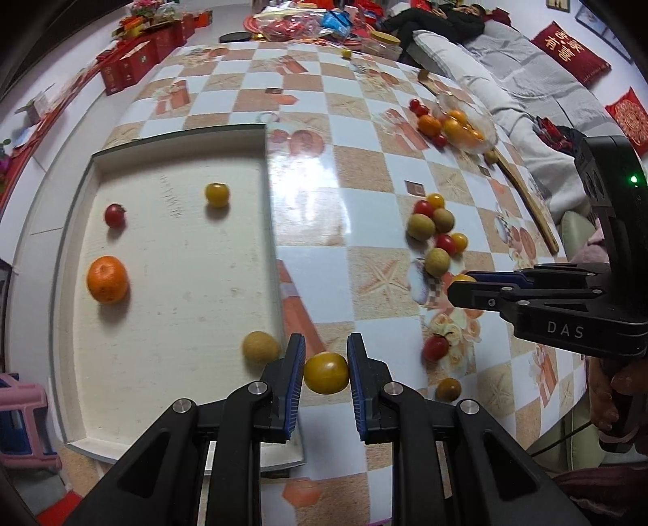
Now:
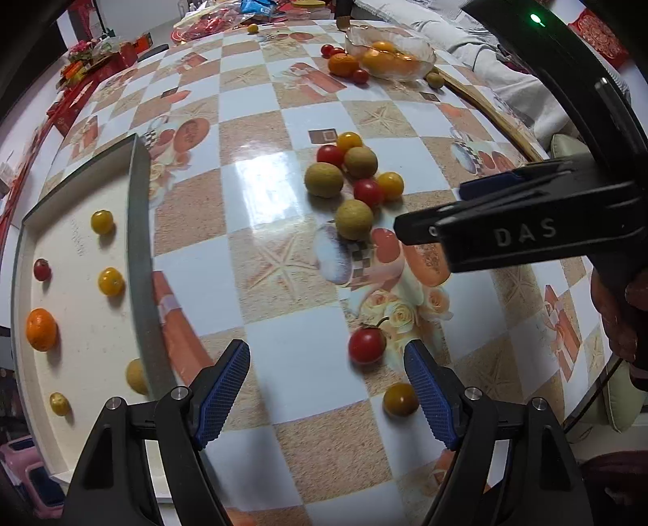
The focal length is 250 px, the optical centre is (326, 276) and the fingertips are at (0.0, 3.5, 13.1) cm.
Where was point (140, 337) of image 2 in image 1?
[274, 314]
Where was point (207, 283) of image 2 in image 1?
[327, 282]
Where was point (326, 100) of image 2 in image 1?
[415, 155]
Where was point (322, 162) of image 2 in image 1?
[422, 214]
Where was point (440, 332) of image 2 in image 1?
[472, 350]
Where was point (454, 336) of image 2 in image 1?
[480, 354]
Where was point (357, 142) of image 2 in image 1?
[442, 203]
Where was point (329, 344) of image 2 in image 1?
[410, 345]
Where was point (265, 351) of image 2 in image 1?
[367, 343]
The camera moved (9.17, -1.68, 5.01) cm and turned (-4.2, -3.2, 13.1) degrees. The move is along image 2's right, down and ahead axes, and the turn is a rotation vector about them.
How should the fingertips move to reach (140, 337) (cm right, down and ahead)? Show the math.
Same point in image 1: (274, 314)
Lens distortion: too large to triangulate
Depth ~ 11.1 cm
Right of the camera ~ -10.6 cm
Down from the camera ~ 3.5 cm
Offset = (right, down, depth) - fingertips = (-10.6, 3.5, 11.1) - (0.0, 3.5, 13.1) = (-10.6, 0.0, -2.0) cm
Would the fingertips close on that exact spot? no
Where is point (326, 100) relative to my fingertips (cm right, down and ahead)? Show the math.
Same point in image 1: (415, 155)
Lens distortion: too large to triangulate
Depth ~ 21.7 cm
Right of the camera ~ 0.0 cm
Down from the camera ~ -18.7 cm
Offset = (right, down, depth) - fingertips = (0.0, -18.7, 21.7) - (0.0, 3.5, 13.1) = (0.0, -22.2, 8.6) cm
Would the fingertips close on that exact spot? no
